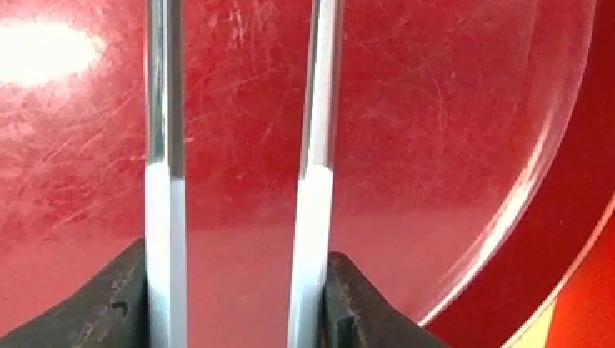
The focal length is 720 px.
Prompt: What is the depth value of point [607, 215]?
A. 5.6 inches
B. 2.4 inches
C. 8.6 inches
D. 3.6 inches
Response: C

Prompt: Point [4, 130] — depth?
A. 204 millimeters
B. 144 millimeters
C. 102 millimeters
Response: A

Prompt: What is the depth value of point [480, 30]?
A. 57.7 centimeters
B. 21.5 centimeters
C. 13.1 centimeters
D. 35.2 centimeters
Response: B

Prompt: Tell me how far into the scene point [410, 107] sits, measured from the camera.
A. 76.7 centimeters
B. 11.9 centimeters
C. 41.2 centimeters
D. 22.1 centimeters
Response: D

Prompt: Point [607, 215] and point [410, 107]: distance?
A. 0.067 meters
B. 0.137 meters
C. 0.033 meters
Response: A

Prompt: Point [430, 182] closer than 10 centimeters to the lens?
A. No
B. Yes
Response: A

